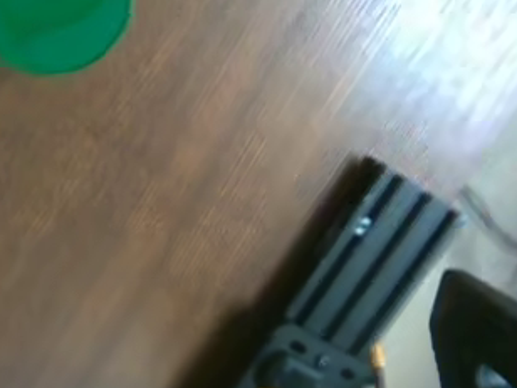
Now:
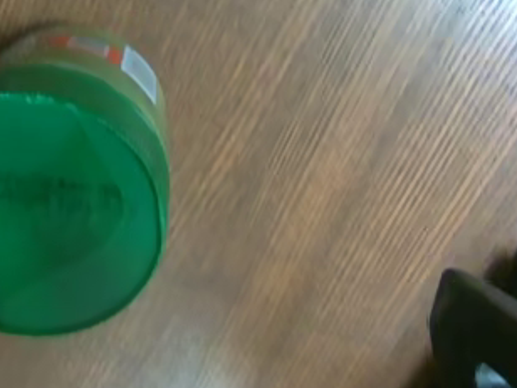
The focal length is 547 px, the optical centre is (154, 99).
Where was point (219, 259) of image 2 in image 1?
[150, 133]
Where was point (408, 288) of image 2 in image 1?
[286, 178]
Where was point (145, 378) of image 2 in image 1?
[77, 233]
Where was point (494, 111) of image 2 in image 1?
[351, 47]
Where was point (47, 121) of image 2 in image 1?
out of view
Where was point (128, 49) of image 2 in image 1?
out of view
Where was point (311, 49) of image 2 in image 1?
out of view
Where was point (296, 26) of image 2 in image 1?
out of view
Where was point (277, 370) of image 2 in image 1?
[182, 239]
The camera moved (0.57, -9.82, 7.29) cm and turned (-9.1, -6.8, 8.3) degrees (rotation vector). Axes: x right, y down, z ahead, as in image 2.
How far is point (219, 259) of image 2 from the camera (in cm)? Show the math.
In image 1: (150, 133)
Lens distortion: small
With the camera's turn undone = (150, 133) rotated by (9.1, 6.8, -8.3) degrees = (214, 42)
Shift in y = 42 − 259 = -217 px
Pixels from centre = 42 − 99 = -57 px
Depth = (focal length × move down − pixels from centre × move ahead) / shift = (547 × (-9.82) − (-57) × 7.29) / (-217) = (-5371.54 − (-415.53)) / (-217) = -4956.01 / (-217) = 22.8 cm
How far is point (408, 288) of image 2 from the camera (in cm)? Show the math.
In image 1: (286, 178)
Lens distortion: small
With the camera's turn undone = (286, 178) rotated by (9.1, 6.8, -8.3) degrees = (360, 67)
Shift in y = 67 − 288 = -221 px
Pixels from centre = 67 − 99 = -32 px
Depth = (focal length × move down − pixels from centre × move ahead) / shift = (547 × (-9.82) − (-32) × 7.29) / (-221) = (-5371.54 − (-233.28)) / (-221) = -5138.26 / (-221) = 23.3 cm
